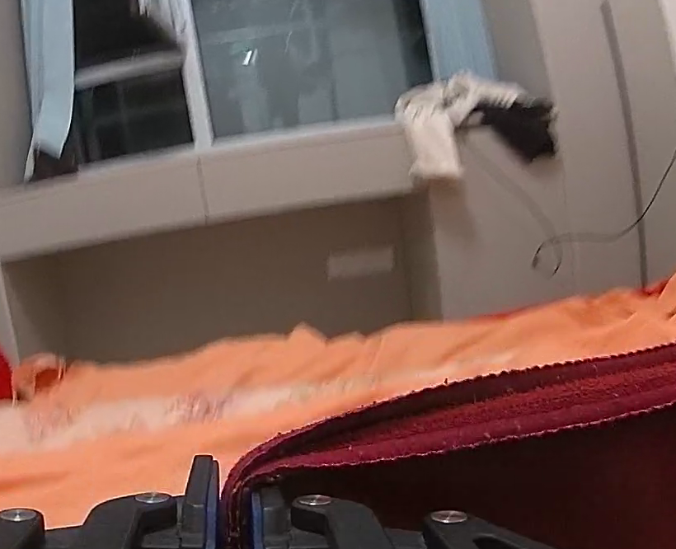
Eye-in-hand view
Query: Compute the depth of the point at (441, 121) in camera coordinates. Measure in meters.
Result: Around 1.797 meters.
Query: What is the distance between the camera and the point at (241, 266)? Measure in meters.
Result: I'd estimate 2.353 meters.
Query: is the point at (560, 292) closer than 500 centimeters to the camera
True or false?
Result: True.
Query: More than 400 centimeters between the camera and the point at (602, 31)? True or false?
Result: False.
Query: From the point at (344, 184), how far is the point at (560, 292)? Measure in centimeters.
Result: It's about 76.6 centimeters.
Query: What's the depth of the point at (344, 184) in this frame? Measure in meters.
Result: Its depth is about 1.835 meters.
